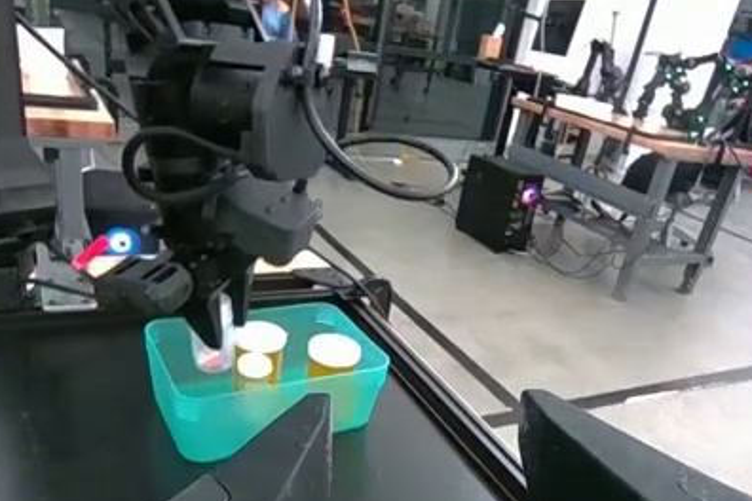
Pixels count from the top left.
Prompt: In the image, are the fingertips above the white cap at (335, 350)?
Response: No.

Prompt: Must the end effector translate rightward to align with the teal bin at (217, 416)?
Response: No.

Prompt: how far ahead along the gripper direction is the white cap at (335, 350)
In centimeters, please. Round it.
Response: Approx. 40 centimeters.

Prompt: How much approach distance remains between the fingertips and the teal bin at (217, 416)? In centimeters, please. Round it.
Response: Approx. 31 centimeters.

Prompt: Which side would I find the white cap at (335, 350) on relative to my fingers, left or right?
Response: Left.

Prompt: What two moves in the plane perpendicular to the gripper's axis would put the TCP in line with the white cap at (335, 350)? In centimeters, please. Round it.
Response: 5 centimeters to the left, 16 centimeters down.

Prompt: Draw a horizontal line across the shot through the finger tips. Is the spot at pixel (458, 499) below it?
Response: Yes.

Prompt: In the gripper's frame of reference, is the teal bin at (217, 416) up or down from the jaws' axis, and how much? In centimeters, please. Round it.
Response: 17 centimeters down.

